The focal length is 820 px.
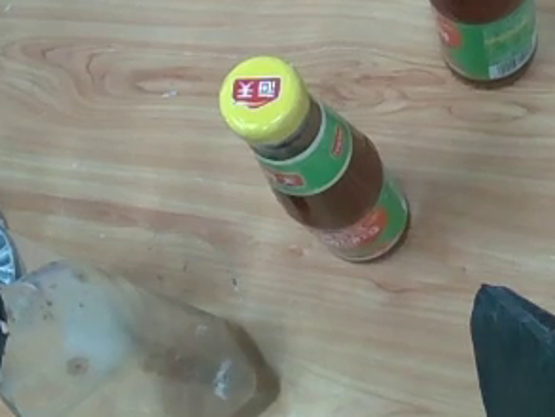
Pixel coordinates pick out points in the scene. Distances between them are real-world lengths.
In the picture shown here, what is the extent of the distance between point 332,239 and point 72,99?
246 millimetres

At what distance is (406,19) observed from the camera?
503 mm

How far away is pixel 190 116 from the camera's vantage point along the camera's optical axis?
533mm

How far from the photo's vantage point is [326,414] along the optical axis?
1.489ft

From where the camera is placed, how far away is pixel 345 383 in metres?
0.455

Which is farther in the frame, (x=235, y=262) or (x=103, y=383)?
(x=235, y=262)

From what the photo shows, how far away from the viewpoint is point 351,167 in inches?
13.96

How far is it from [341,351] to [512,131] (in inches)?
6.20

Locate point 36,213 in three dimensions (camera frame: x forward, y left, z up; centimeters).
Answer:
(54.9, 16.3, -0.3)

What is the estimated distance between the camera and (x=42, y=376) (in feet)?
0.922

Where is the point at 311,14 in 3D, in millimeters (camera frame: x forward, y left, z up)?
(525, -22, 126)

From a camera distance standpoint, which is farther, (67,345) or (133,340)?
(133,340)

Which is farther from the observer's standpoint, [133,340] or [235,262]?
[235,262]

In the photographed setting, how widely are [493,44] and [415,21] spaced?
0.090m

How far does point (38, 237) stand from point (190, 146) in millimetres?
121

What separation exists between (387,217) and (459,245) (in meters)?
0.061

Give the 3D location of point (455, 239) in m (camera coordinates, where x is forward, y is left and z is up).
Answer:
(0.457, -0.099, -0.017)

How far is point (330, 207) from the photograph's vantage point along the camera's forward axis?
37.0 cm

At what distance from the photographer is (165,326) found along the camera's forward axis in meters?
0.347

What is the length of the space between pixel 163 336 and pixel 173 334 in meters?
0.011

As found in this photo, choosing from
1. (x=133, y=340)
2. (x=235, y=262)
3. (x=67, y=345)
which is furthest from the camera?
(x=235, y=262)

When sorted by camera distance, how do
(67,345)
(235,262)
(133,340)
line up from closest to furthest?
(67,345) < (133,340) < (235,262)

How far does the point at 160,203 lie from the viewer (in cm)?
52.2
